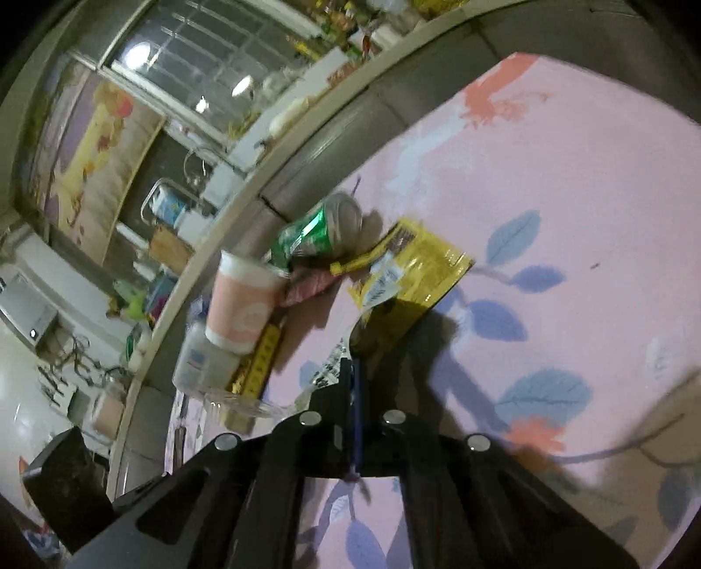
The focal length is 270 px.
How far is the pink paper cup seen at column 241, row 307 away from the spot at column 421, row 319 (millimetres)?
About 148mm.
